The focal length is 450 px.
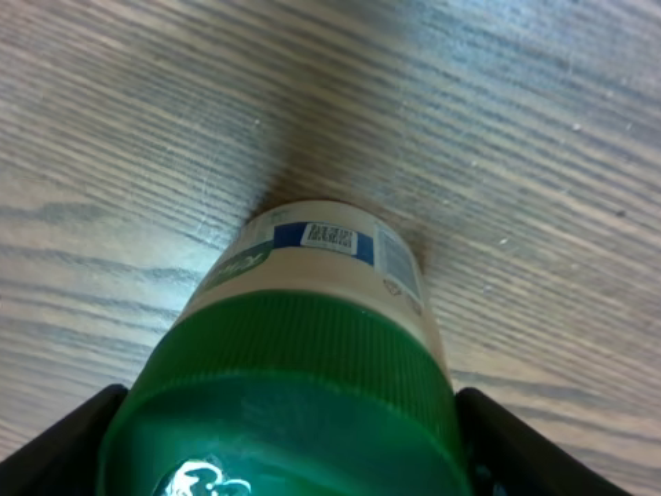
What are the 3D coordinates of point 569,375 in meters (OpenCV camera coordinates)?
(0.083, 0.045, 0.161)

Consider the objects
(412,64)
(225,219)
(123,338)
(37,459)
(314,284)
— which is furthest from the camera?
(123,338)

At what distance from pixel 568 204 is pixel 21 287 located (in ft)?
0.63

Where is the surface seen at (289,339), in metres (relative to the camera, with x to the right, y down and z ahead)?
(-0.007, 0.015, 0.073)

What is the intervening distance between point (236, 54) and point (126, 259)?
0.08 m

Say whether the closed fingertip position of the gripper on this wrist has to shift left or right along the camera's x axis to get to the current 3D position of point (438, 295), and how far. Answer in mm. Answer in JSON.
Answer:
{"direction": "right", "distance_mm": 42}

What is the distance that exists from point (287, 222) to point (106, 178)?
68mm

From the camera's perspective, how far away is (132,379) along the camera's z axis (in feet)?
0.57

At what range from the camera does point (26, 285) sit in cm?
16.1

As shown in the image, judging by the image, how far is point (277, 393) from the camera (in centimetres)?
6.6

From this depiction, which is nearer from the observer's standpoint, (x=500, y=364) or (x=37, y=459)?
(x=37, y=459)

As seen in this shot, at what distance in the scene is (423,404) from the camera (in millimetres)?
73

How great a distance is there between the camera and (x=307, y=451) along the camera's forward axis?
0.214 ft

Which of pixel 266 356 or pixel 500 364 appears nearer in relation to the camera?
pixel 266 356

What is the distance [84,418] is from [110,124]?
0.314ft

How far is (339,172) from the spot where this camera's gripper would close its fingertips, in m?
0.07

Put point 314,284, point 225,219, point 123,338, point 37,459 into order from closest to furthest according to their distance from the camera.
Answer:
point 37,459
point 314,284
point 225,219
point 123,338

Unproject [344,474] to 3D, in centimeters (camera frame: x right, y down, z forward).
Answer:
(0.2, 3.3, 6.5)

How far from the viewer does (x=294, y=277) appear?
0.298 ft

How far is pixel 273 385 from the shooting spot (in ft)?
0.22

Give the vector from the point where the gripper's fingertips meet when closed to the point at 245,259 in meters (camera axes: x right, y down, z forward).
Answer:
(-0.014, -0.032, 0.009)

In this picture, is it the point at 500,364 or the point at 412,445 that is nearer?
the point at 412,445

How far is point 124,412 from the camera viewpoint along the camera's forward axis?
71mm

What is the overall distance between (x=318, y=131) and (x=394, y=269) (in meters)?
0.05

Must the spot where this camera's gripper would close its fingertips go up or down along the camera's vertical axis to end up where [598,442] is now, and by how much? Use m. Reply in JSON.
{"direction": "down", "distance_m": 0.038}

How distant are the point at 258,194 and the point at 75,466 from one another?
0.302ft

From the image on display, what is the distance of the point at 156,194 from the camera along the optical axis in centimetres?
14.4
